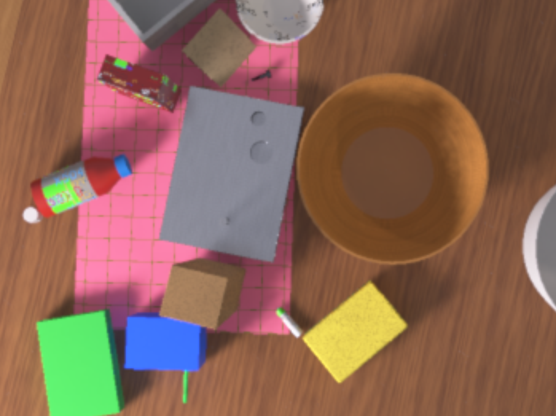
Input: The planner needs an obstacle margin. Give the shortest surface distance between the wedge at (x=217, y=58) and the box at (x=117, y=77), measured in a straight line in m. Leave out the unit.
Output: 0.037
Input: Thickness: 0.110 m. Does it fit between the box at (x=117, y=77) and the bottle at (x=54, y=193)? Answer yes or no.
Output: No.
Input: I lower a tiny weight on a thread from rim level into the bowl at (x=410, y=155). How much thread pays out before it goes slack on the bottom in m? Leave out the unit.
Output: 0.103
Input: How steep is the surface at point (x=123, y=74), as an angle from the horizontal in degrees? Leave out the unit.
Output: 0
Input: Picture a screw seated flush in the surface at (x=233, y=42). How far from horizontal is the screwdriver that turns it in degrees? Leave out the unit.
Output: 38
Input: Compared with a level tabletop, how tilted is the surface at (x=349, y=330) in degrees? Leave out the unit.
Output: 0
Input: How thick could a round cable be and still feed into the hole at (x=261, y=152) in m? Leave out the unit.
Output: 0.030
